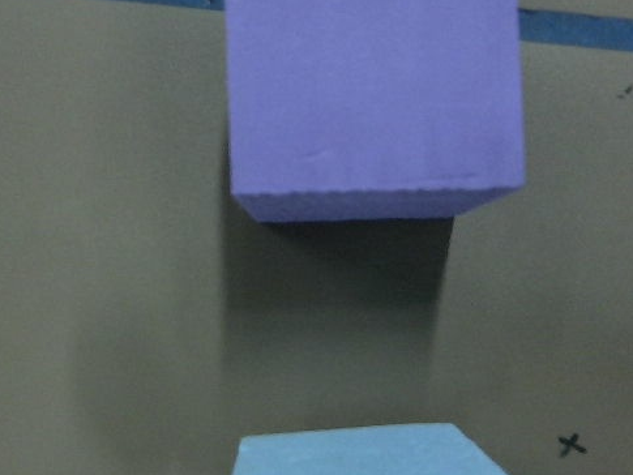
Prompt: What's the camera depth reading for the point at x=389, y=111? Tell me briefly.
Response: I'd say 125mm.

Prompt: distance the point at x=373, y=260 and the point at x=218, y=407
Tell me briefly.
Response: Best guess: 64mm.

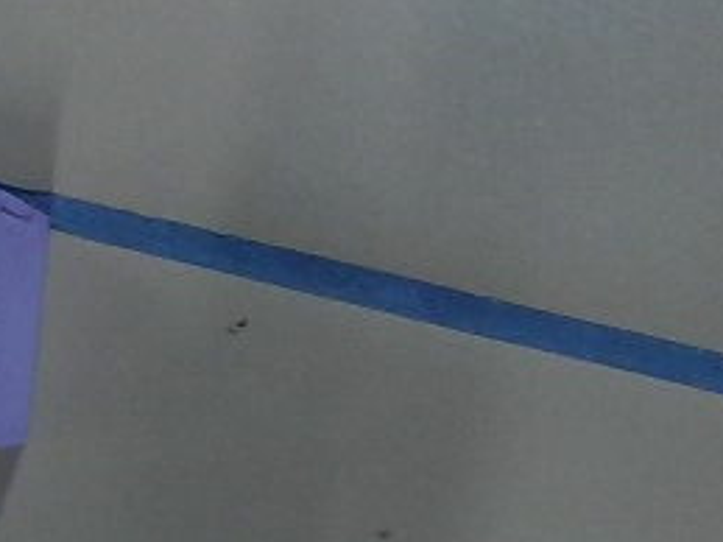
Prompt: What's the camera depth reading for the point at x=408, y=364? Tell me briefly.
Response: I'd say 331mm.

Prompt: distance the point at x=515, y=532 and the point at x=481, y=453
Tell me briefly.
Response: Best guess: 21mm.

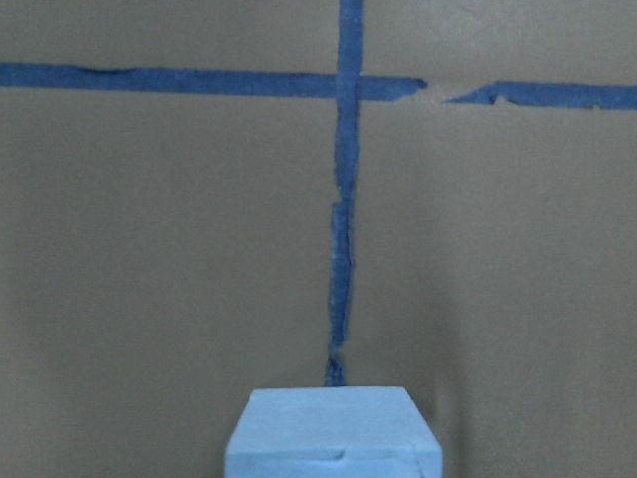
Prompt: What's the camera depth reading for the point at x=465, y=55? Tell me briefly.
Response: I'd say 192mm.

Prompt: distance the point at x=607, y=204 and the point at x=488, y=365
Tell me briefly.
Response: Best guess: 83mm.

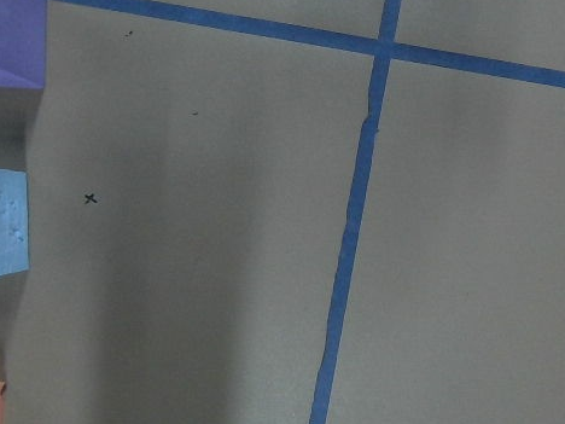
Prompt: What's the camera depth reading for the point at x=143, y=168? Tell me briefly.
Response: I'd say 356mm.

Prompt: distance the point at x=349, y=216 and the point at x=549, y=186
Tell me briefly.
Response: Best guess: 128mm.

